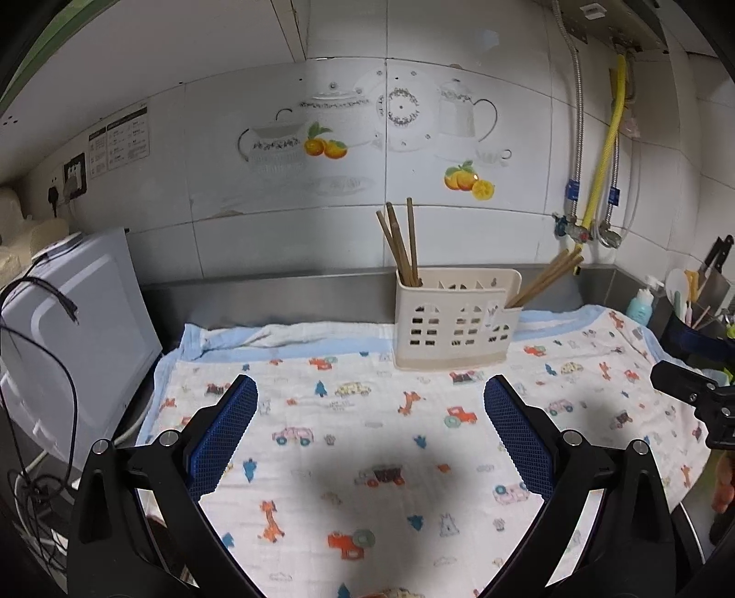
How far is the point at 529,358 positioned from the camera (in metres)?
0.44

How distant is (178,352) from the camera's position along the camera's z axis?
16.62 inches

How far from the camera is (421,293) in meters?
0.36

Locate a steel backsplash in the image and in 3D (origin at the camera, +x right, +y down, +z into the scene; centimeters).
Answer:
(276, 295), at (-15.9, -0.4, 45.9)

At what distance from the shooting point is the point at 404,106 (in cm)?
36.8

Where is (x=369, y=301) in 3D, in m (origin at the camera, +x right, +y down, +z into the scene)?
(-0.002, 0.007, 0.488)

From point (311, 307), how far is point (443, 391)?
0.26 meters

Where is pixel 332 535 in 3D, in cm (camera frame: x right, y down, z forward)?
(-3.7, 23.2, 20.2)

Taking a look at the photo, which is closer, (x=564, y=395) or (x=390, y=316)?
(x=564, y=395)

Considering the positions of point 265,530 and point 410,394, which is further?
point 410,394

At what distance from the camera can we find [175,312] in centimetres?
44.5

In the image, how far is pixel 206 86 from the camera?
29.9cm

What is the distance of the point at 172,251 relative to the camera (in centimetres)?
42.0

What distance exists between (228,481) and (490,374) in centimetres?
39.5

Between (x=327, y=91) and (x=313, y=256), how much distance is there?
27.4 centimetres

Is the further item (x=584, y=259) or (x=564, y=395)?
(x=584, y=259)

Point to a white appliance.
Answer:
(69, 331)

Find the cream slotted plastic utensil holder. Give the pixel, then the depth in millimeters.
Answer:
(457, 320), 383 millimeters

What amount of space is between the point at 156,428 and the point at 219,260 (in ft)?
0.99

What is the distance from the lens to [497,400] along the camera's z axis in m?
0.10
